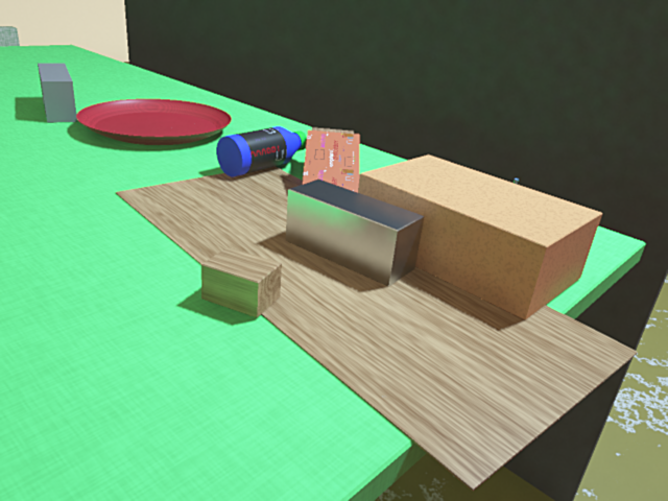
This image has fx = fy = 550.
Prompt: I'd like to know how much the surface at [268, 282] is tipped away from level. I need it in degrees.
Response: 89

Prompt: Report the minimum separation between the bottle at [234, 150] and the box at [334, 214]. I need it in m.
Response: 0.165

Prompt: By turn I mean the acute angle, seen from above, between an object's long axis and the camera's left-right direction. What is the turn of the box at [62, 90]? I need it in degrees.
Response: 63

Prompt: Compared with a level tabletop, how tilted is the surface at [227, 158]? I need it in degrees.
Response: 90

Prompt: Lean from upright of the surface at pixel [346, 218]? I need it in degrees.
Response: 1

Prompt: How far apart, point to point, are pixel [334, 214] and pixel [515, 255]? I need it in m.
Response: 0.174

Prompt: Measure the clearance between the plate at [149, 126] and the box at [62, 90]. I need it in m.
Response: 0.013

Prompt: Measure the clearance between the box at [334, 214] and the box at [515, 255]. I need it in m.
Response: 0.005

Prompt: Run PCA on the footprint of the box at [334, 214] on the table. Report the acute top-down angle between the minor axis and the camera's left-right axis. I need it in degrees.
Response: 55

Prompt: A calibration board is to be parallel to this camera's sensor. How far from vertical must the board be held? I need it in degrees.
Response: 27

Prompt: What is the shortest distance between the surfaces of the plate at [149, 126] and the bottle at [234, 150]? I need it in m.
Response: 0.095

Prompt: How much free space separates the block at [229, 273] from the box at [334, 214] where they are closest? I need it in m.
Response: 0.088

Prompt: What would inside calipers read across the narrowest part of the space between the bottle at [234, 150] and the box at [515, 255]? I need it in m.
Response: 0.204

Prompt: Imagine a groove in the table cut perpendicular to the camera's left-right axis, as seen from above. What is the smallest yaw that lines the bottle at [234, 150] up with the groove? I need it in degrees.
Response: 38

